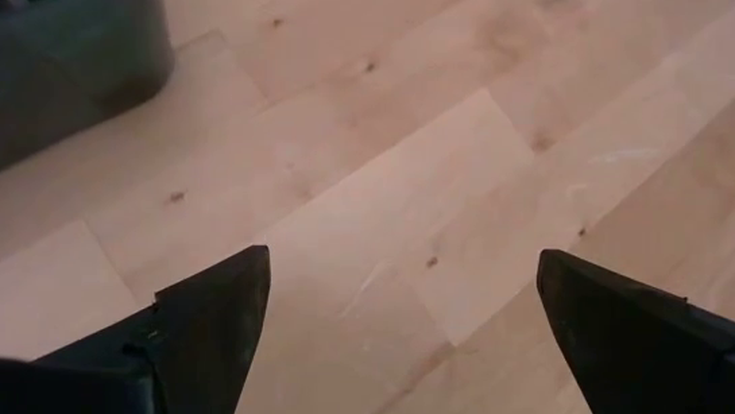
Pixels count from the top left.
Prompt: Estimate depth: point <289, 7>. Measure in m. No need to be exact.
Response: About 0.22 metres.

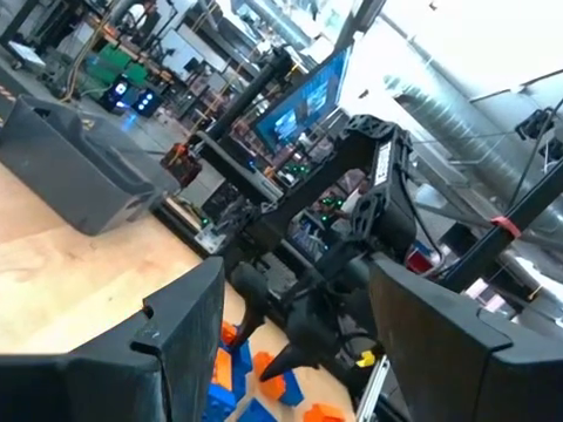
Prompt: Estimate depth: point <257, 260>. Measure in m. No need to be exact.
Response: About 0.80 metres.

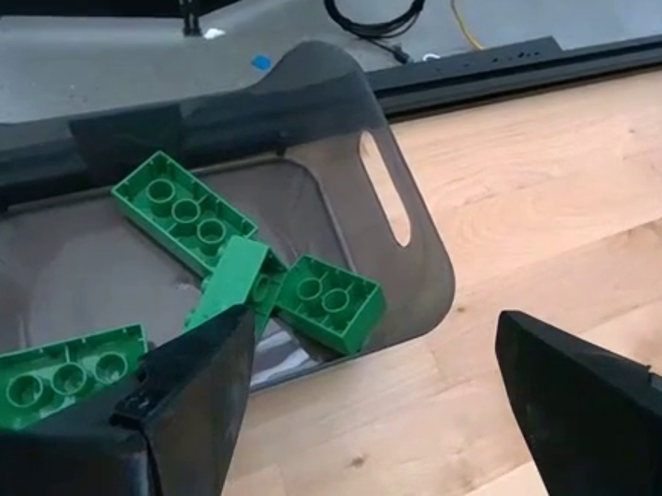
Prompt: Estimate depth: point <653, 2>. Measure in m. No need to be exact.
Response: About 1.81 metres.

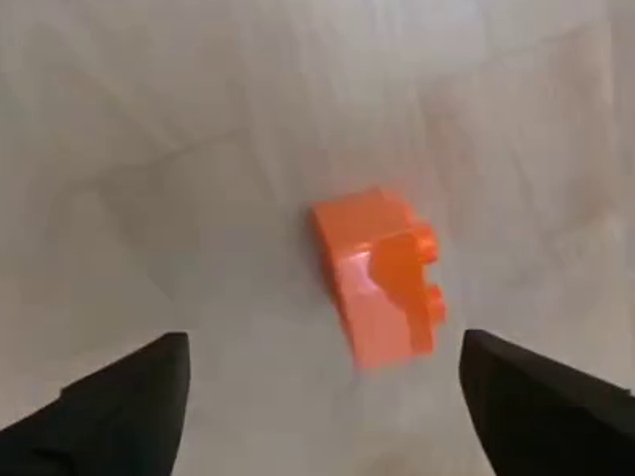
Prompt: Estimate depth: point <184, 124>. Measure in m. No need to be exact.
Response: About 0.13 metres.

